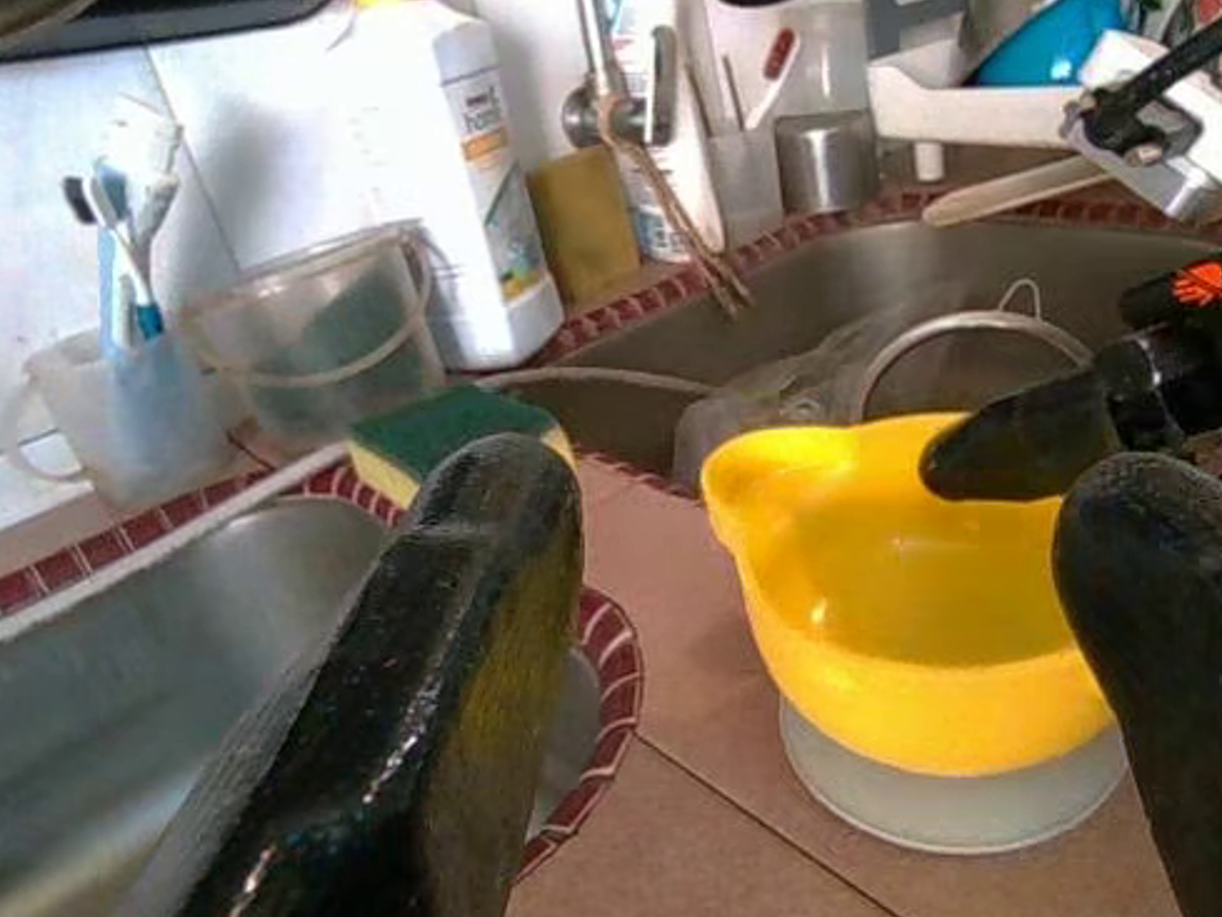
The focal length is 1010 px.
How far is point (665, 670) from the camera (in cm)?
32.6
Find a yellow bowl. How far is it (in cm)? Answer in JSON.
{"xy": [905, 608], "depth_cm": 28.0}
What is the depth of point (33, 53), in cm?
47.7
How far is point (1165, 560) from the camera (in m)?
0.08
